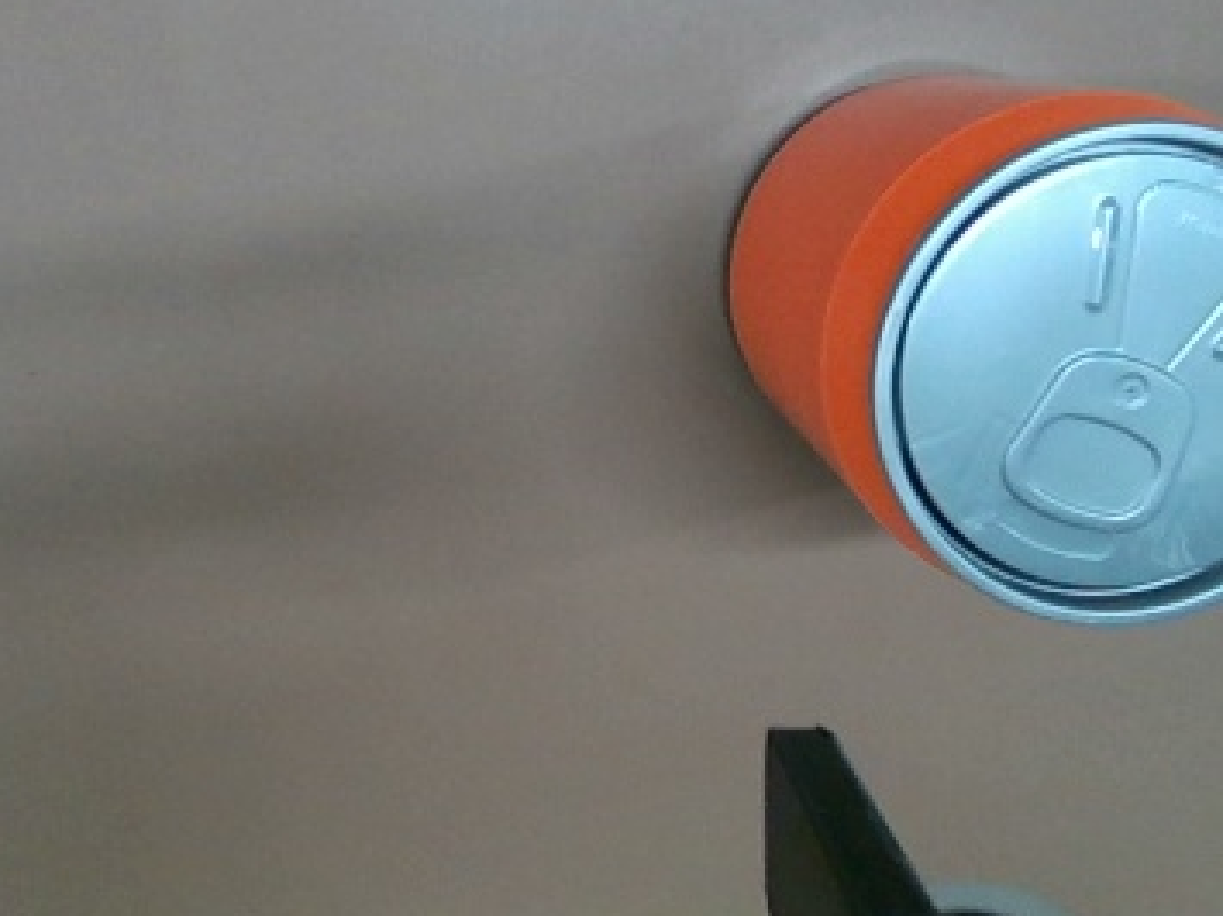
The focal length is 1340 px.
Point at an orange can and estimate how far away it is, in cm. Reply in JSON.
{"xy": [1069, 328], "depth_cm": 41.9}
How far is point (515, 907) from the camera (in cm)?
68.1
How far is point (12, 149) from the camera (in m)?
0.619
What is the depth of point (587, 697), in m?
0.661
